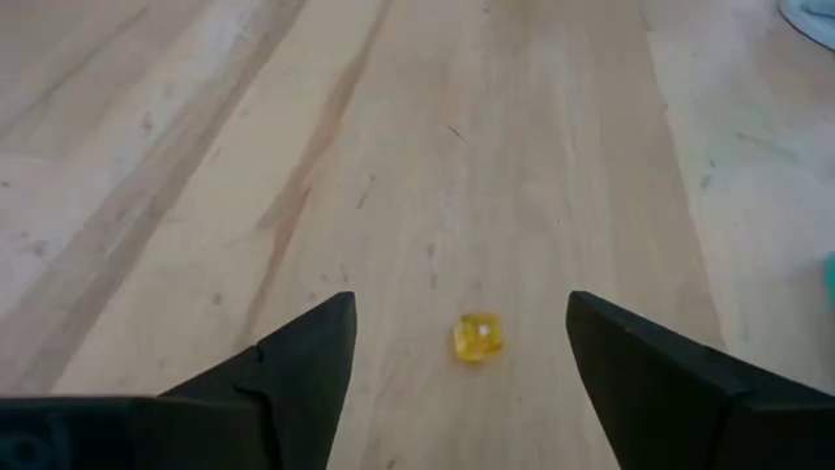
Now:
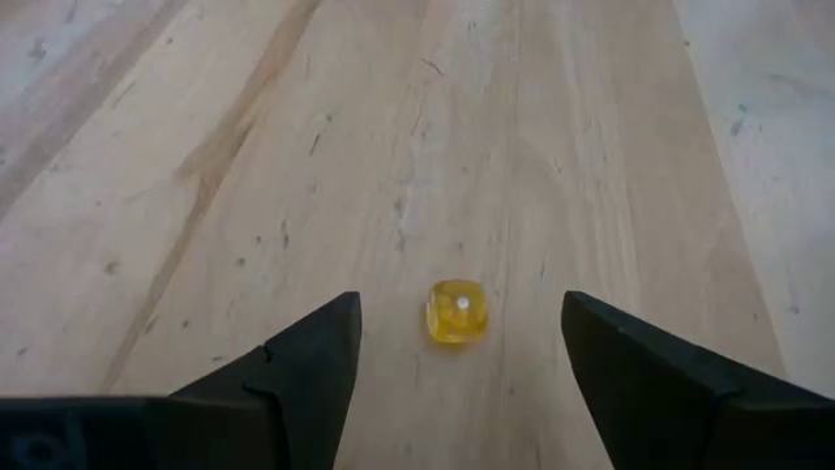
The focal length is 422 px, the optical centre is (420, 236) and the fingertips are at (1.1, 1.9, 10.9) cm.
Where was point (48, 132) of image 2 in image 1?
[160, 193]
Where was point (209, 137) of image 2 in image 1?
[280, 195]
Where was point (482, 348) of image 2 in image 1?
[499, 365]
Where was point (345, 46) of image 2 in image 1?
[382, 115]
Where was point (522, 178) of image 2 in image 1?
[528, 227]
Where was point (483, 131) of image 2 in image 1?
[496, 187]
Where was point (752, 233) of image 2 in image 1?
[713, 271]
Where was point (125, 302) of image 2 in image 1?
[230, 326]
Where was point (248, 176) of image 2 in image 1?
[312, 228]
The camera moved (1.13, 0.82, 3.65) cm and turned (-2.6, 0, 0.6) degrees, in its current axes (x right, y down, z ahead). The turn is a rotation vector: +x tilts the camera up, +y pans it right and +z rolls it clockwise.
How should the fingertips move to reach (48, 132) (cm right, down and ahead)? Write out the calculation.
Match in image 1: (160, 193)
Lens distortion: small
With the camera's turn undone = (160, 193) rotated by (2.6, 0, -0.6) degrees = (158, 176)
Parallax in x = 158 - 48 = 110 px
Pixels from centre = 158 - 420 = -262 px
Depth = (focal length × move right - pixels from centre × move ahead) / parallax = (422 × 1.13 - (-262) × 3.65) / 110 = (476.86 - (-956.3)) / 110 = 1433.16 / 110 = 13.0 cm
Right of the camera = (x - centre x) × depth / focal length = (48 - 420) × 13.0 / 422 = -11.5 cm
Down from the camera = (y - centre y) × depth / focal length = (132 - 236) × 13.0 / 422 = -3.2 cm
From the fingertips = (right, down, depth) - fingertips = (-11.5, -3.2, 13.0) - (1.1, 1.9, 10.9) = (-12.6, -5.1, 2.1) cm
Between the fingers? no
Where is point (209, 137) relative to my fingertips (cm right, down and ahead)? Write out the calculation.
Match in image 1: (280, 195)
Lens distortion: small
With the camera's turn undone = (280, 195) rotated by (2.6, 0, -0.6) degrees = (279, 177)
Parallax in x = 279 - 209 = 70 px
Pixels from centre = 279 - 420 = -141 px
Depth = (focal length × move right - pixels from centre × move ahead) / parallax = (422 × 1.13 - (-141) × 3.65) / 70 = (476.86 - (-514.65)) / 70 = 991.51 / 70 = 14.2 cm
Right of the camera = (x - centre x) × depth / focal length = (209 - 420) × 14.2 / 422 = -7.1 cm
Down from the camera = (y - centre y) × depth / focal length = (137 - 236) × 14.2 / 422 = -3.3 cm
From the fingertips = (right, down, depth) - fingertips = (-7.1, -3.3, 14.2) - (1.1, 1.9, 10.9) = (-8.2, -5.2, 3.3) cm
Between the fingers? no
